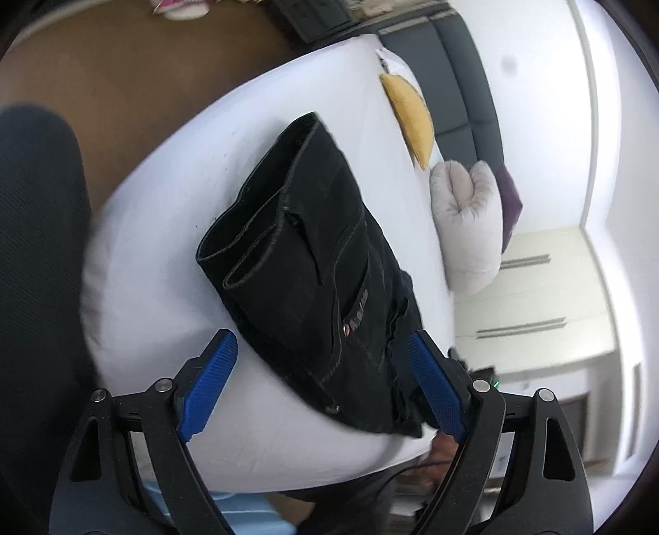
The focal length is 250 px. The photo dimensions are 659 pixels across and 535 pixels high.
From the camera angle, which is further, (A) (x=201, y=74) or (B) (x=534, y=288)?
(B) (x=534, y=288)

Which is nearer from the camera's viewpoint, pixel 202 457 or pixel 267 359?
pixel 202 457

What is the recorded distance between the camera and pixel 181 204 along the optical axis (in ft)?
0.476

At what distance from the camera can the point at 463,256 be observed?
116.9cm

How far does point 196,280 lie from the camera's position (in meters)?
0.150

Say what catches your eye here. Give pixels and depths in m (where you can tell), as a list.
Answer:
- black pants [313, 263]
- white bed [164, 230]: 0.134 m

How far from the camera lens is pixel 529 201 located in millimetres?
1987

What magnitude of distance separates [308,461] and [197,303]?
188mm

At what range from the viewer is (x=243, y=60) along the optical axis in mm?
984

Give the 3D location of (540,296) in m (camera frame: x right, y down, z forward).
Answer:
(2.593, 0.333, 2.241)

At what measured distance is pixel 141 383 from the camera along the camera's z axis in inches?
4.15

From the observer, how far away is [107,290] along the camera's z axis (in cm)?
9.9

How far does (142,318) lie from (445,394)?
151 mm

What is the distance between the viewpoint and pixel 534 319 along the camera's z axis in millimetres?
2217

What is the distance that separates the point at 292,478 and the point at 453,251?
1250 mm

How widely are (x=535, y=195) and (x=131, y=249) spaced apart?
300.6cm

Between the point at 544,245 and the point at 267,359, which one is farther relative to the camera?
the point at 544,245

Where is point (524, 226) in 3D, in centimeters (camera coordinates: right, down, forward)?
(231.0, -47.8, 226.0)
